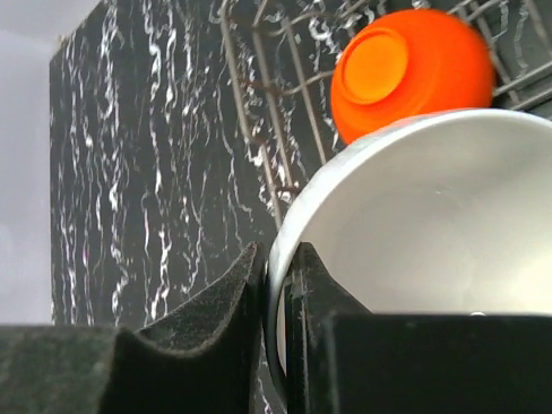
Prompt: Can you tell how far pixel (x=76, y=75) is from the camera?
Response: Somewhere near 80.0 centimetres.

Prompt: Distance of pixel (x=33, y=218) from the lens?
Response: Its depth is about 85.4 centimetres.

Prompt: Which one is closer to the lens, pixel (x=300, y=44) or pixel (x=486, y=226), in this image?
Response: Pixel (x=486, y=226), it seems.

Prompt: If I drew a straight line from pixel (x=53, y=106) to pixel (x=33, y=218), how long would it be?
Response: That's roughly 21.6 centimetres.

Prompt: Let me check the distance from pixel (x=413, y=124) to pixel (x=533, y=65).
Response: Roughly 19.2 centimetres in a straight line.

